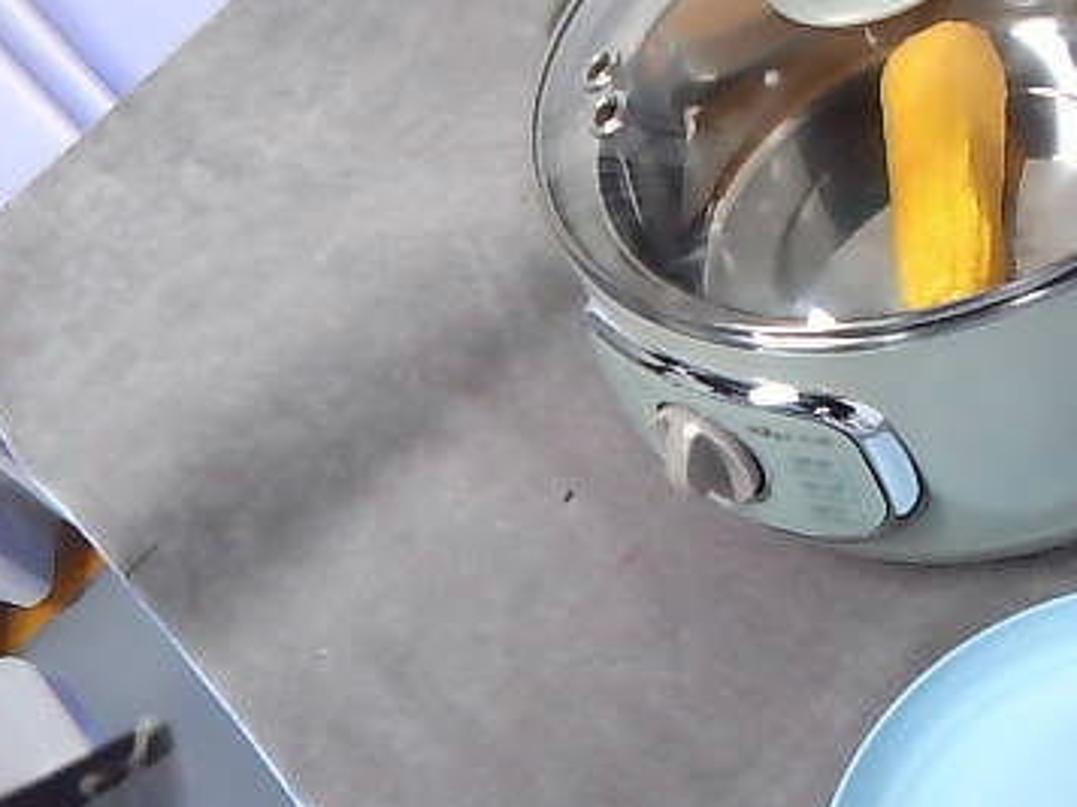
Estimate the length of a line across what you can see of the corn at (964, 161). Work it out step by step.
Real size ~ 4.5 cm
Opposite edges: (888, 169), (1015, 157)
Size in the image = sqrt((1015 - 888)**2 + (169 - 157)**2) = 128 px
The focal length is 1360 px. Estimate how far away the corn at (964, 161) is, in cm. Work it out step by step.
Depth = focal length * real size / size in the image = 1360 * 4.5 / 128 = 47.8 cm
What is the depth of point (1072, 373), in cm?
35.4
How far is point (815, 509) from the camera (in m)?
0.40
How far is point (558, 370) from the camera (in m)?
0.58
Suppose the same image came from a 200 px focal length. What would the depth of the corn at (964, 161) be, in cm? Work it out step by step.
Depth = focal length * real size / size in the image = 200 * 4.5 / 128 = 7.0 cm
